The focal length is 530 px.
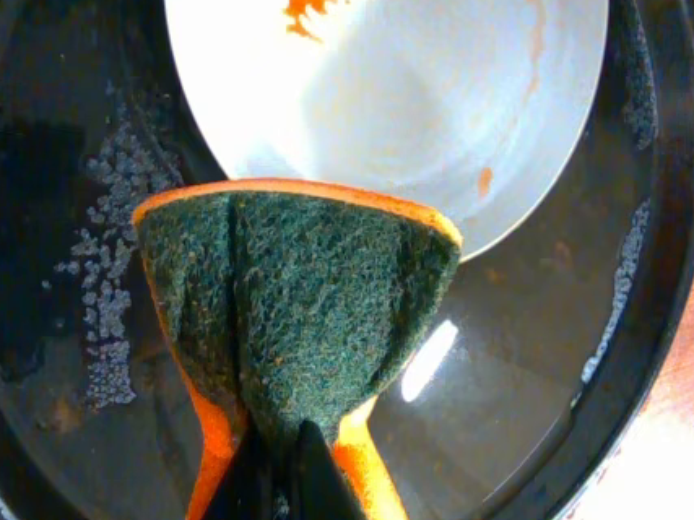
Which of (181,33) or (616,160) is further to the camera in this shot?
(616,160)

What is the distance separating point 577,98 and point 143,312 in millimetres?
198

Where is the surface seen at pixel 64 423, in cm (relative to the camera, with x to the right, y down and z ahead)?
(-9.6, 5.6, 16.9)

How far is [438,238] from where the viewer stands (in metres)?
0.089

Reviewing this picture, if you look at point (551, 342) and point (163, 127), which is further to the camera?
point (551, 342)

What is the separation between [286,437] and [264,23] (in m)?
0.147

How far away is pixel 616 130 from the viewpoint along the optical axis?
286mm

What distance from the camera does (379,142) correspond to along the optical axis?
0.697 ft

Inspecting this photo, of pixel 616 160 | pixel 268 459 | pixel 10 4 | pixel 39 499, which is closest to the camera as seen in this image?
pixel 268 459

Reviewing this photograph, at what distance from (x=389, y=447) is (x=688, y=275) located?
19.7 centimetres

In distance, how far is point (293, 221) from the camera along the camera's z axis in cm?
8.4

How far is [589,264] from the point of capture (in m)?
0.295

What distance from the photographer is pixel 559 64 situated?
0.226 metres

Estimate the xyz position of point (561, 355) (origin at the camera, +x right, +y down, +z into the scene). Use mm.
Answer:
(114, 51, 297)

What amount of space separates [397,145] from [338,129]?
0.028 m

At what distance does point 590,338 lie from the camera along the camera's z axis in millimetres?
307

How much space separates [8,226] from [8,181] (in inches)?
0.55

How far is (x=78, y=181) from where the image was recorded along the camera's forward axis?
159mm

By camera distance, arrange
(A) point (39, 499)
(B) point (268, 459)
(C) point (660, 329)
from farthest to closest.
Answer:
(C) point (660, 329)
(A) point (39, 499)
(B) point (268, 459)

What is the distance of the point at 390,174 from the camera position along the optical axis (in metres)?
0.217

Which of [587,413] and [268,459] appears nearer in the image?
[268,459]

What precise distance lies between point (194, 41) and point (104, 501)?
0.535 ft

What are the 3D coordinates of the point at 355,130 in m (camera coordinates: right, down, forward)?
(0.003, -0.050, 0.206)
